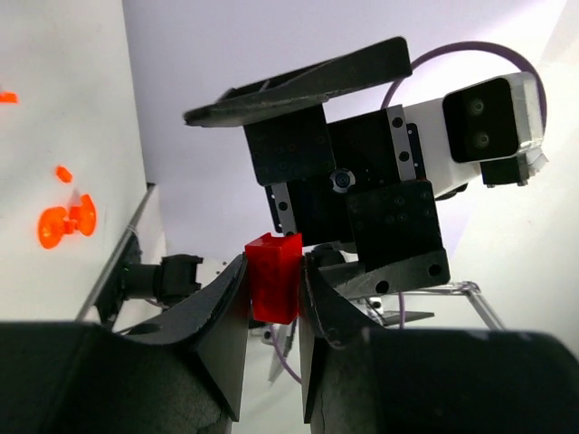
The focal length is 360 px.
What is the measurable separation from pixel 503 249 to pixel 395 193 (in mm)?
1119

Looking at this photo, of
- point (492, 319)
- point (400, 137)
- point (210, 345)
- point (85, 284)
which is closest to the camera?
point (210, 345)

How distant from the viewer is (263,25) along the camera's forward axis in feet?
2.243

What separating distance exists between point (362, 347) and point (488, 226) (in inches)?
47.14

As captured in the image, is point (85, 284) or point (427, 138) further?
point (85, 284)

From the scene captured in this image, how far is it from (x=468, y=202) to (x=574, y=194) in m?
0.387

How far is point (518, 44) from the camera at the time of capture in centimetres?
73.7

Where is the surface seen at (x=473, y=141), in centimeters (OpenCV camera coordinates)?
(10.5, -4.4, 19.9)

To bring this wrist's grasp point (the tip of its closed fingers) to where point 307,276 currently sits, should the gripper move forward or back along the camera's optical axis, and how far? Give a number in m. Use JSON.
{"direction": "back", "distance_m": 0.033}

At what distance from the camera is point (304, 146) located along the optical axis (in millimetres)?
211

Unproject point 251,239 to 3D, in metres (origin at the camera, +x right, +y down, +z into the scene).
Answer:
(-0.098, 0.054, 0.961)

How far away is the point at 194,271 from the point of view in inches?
23.81

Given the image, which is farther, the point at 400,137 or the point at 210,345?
the point at 400,137

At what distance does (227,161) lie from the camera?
83.0cm

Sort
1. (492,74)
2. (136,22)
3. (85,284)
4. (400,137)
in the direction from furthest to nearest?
1. (492,74)
2. (136,22)
3. (85,284)
4. (400,137)

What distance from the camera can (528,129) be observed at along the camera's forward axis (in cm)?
17.8

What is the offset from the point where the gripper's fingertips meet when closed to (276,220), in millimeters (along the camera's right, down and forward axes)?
(-2, -17, 84)

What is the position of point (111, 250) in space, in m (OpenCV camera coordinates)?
(-0.298, 0.053, 0.595)

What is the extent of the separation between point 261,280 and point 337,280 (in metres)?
0.058

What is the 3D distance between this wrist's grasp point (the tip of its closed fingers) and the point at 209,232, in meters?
0.815

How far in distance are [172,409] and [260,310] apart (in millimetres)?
81

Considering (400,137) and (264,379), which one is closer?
(400,137)

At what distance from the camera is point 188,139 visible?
792 mm

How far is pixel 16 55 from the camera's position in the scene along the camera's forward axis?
0.342 meters

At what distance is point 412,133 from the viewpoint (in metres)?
0.210

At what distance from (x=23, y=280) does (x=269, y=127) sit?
322 millimetres

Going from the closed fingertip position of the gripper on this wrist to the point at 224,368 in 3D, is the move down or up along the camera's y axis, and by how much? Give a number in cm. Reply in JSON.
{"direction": "down", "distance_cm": 2.2}
